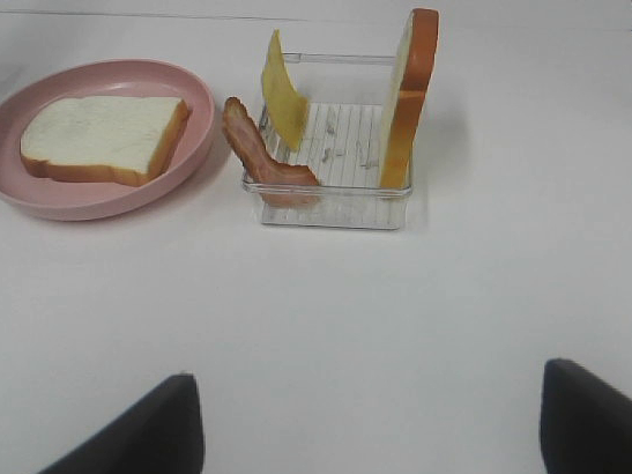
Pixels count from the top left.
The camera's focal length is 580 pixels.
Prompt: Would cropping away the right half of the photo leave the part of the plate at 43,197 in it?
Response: yes

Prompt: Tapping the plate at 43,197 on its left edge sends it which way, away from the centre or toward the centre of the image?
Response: toward the centre

